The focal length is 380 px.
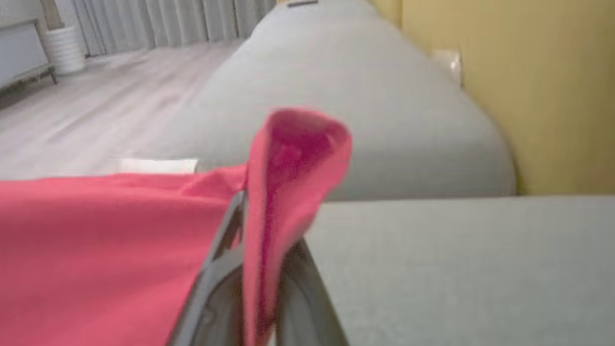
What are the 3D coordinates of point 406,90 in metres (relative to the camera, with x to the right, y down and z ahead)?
(0.164, -0.139, 0.662)

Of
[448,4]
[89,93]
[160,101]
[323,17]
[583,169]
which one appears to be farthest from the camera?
[89,93]

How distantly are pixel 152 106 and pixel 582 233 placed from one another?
6.431ft

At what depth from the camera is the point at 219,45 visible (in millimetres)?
3367

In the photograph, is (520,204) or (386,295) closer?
(386,295)

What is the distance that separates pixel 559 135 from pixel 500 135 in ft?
0.299

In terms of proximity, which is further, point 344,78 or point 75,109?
point 75,109

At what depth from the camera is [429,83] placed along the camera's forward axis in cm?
69.8

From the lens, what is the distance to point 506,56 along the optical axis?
595 millimetres

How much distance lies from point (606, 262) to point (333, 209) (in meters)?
0.197

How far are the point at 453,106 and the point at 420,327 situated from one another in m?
0.458

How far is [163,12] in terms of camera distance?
3487mm

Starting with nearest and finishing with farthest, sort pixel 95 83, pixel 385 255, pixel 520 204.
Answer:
pixel 385 255
pixel 520 204
pixel 95 83

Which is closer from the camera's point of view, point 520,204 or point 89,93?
point 520,204

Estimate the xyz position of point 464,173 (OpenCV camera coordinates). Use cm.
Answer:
(20.6, 0.0, 53.2)

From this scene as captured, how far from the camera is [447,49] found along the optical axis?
2.876 feet

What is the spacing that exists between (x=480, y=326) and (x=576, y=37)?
373 mm

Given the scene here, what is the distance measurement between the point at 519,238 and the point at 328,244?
0.138m

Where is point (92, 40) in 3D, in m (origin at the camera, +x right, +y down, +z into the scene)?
(-2.226, -1.376, 3.614)

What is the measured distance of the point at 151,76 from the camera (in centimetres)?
254.4

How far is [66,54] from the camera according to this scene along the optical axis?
287.9 centimetres

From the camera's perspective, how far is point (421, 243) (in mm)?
296

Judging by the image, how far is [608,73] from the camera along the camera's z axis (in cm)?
42.2
